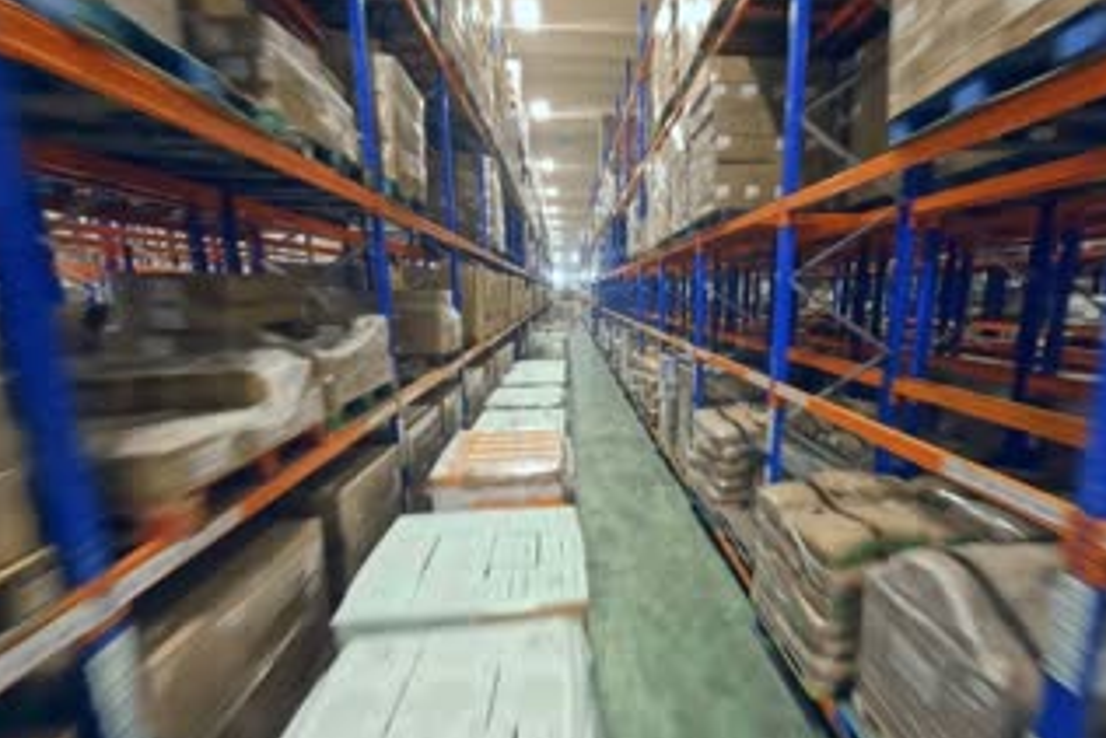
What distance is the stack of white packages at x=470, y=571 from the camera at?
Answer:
Maybe 2.674 meters.
